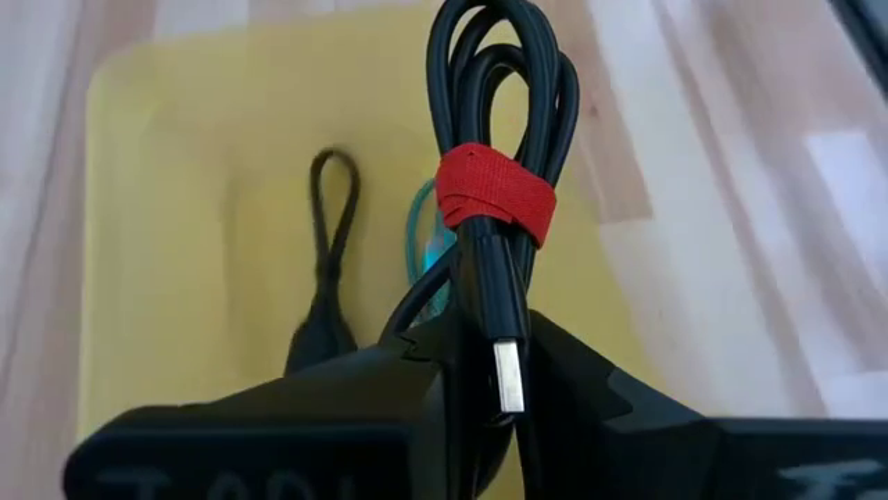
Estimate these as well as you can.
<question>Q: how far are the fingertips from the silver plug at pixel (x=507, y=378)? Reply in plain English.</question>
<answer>Distance from the claw tips to the silver plug at pixel (x=507, y=378) is estimated at 1.1 inches.</answer>
